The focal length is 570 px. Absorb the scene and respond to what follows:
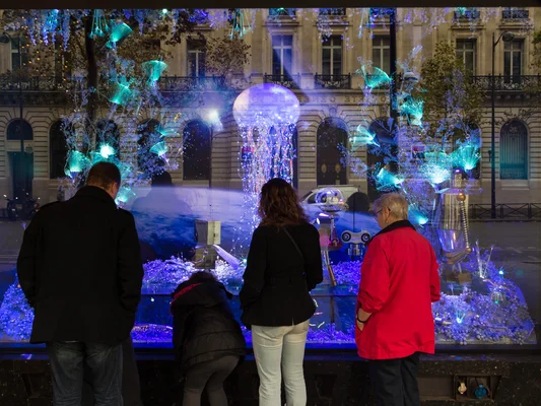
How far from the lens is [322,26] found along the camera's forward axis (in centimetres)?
541

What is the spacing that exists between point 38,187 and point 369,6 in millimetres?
3313

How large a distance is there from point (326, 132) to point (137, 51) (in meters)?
2.00

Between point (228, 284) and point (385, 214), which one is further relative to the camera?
point (228, 284)

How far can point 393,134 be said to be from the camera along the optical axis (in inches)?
217

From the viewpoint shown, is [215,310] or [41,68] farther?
[41,68]

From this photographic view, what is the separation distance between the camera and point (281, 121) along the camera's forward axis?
5.53m

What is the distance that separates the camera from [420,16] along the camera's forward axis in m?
5.28

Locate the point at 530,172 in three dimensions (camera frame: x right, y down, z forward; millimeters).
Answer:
(2237, -266, 4892)

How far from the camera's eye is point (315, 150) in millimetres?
5464

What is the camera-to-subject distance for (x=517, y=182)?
5014mm

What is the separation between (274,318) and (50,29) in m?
3.67

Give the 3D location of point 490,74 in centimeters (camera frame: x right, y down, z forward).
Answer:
(201, -117, 520)

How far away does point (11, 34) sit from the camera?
520cm

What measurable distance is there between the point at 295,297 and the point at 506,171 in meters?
2.67

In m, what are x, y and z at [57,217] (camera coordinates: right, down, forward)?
(-1.18, 0.08, 3.15)

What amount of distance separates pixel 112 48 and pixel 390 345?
12.8 ft

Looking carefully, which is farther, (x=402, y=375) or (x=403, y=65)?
(x=403, y=65)

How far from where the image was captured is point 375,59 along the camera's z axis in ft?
18.0

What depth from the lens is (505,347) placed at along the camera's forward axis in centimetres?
455

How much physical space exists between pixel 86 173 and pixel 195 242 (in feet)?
3.96
